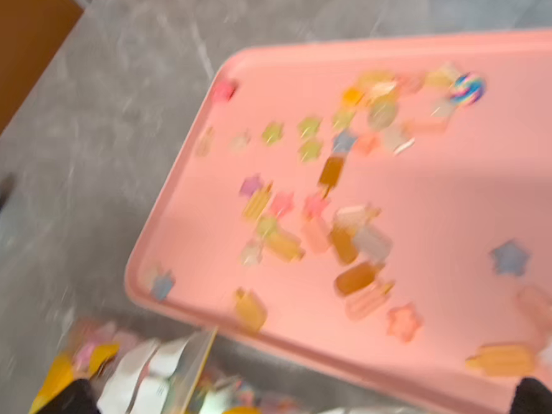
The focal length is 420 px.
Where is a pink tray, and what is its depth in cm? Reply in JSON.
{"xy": [533, 170], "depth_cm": 28.9}
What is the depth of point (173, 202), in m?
0.416
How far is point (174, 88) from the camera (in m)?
0.521
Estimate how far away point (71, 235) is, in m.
0.462
